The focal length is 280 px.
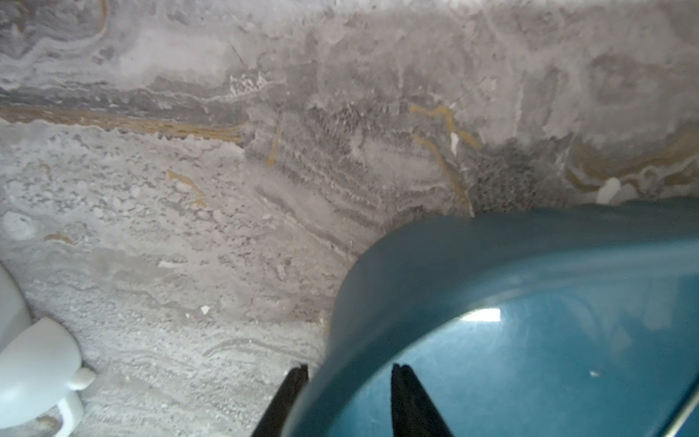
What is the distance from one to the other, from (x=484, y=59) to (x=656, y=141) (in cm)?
6.9

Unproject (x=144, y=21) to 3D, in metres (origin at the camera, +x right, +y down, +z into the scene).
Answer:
(-0.063, -0.057, 0.086)

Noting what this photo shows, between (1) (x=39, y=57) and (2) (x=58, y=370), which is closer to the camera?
(1) (x=39, y=57)

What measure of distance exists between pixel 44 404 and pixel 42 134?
9.3cm

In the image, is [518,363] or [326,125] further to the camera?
[518,363]

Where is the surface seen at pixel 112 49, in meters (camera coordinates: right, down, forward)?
(-0.074, -0.050, 0.088)

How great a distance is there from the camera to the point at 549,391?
4.95 inches

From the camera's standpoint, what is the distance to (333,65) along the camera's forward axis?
0.298 feet

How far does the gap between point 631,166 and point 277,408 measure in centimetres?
13.9

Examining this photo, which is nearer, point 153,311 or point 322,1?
point 322,1

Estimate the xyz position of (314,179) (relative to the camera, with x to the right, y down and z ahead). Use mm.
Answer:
(-13, -13, 100)

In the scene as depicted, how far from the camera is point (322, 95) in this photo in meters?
0.093

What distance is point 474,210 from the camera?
0.104 meters

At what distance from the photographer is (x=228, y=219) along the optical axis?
4.06 inches

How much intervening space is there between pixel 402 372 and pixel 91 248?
4.62 inches

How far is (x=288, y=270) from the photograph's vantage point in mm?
109

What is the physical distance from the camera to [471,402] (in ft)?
0.414

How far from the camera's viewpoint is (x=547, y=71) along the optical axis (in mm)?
93

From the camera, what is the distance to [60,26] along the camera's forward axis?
8.6cm

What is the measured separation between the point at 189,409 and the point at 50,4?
145mm

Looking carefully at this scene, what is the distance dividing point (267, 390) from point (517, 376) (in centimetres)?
10.8
